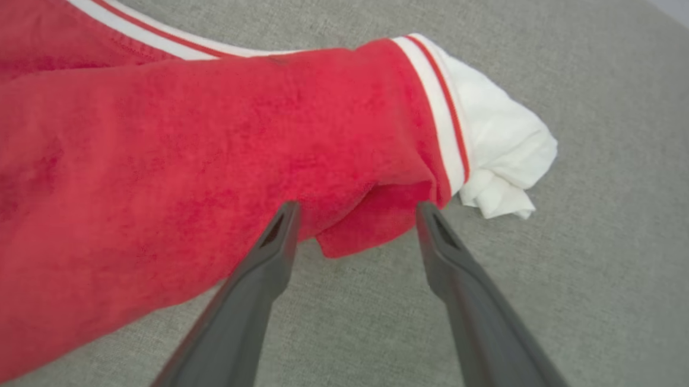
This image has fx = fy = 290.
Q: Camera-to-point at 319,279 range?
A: 0.143 m
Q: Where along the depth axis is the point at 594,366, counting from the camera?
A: 0.159 m
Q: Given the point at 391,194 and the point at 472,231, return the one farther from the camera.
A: the point at 472,231
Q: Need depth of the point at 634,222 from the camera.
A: 0.176 m
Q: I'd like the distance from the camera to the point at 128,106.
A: 0.105 m
